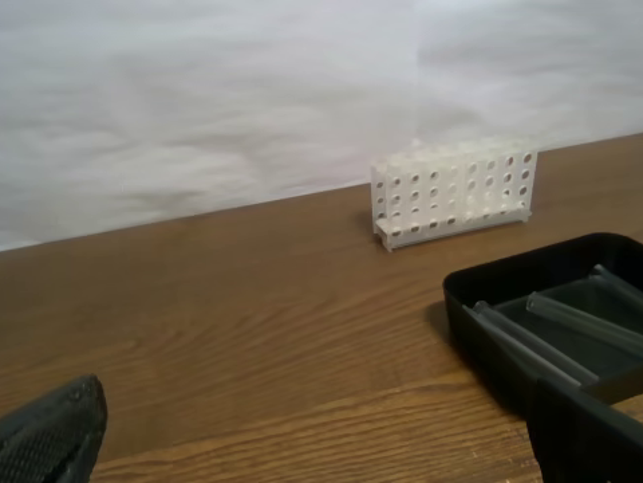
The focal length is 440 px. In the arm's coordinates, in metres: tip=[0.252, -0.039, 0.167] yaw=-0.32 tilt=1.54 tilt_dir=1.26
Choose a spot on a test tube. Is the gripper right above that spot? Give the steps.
Test tube: at (553, 306)
Spot straight below the gripper: below the picture
Offset right in the picture ≈ 0.173 m
Offset up in the picture ≈ 0.245 m
Picture right, in the arm's axes = (cos(yaw), sin(yaw)) = (cos(-0.32), sin(-0.32)) = (0.949, -0.315)
Picture up, in the arm's axes = (-sin(yaw), cos(yaw)) = (0.315, 0.949)
Move = offset right × picture right + offset up × picture up = 0.173 × (0.949, -0.315) + 0.245 × (0.315, 0.949) = (0.241, 0.178) m
Target = tip + move = (0.252, -0.039) + (0.241, 0.178) = (0.493, 0.139) m
Length of the move = √(0.241² + 0.178²) = 0.300 m
Lined up (within 0.02 m)? 0.300 ≥ 0.02, so no
